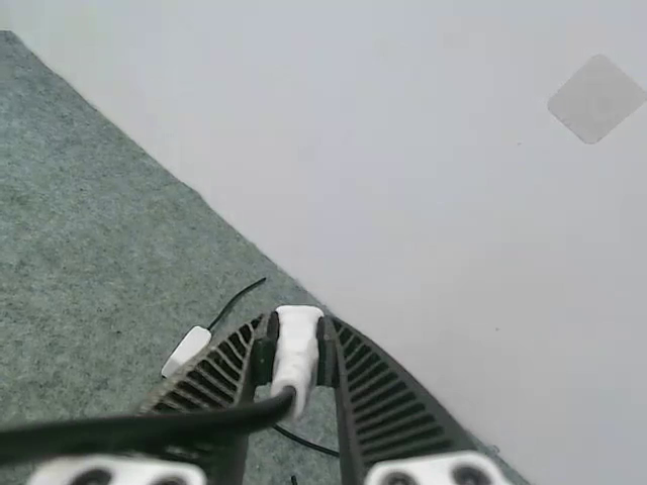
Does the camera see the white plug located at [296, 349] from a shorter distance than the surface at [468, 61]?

yes

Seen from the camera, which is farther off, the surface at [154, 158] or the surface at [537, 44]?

the surface at [154, 158]

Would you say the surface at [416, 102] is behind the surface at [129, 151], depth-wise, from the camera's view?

no

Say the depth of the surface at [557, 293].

46.2 centimeters

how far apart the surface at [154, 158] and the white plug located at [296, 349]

56.9 centimeters

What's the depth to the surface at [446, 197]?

47.5 centimeters

